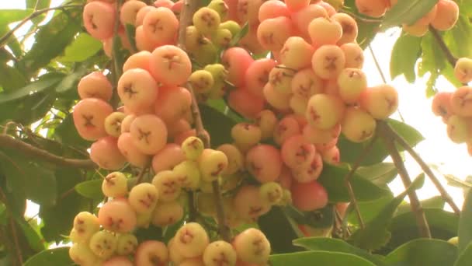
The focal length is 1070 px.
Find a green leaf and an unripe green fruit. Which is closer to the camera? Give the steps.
Green leaf: pixel (378, 145), depth ≈ 117.2 cm
Unripe green fruit: pixel (191, 239), depth ≈ 89.9 cm
Depths: 89.9 < 117.2
Answer: unripe green fruit
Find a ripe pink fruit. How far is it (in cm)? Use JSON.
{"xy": [137, 89], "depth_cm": 96.1}
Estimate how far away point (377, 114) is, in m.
0.975
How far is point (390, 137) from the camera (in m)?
1.014
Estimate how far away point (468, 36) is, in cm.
133.7
